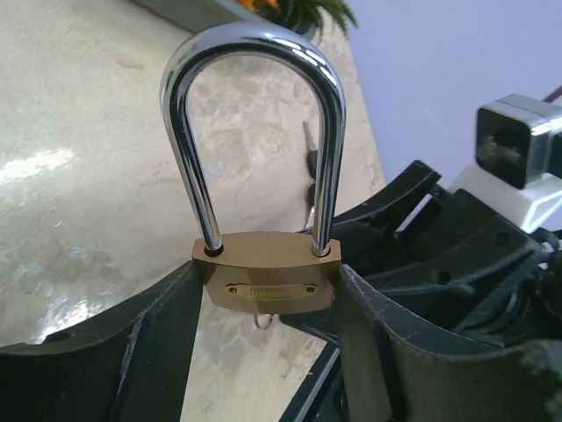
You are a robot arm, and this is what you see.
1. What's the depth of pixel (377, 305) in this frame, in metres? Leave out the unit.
0.097
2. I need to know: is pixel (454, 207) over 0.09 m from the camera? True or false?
true
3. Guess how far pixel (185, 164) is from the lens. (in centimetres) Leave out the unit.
9.6
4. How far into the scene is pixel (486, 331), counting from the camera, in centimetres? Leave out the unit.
20.9
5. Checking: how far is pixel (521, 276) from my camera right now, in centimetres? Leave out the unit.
16.3
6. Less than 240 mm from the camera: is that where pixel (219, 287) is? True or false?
true
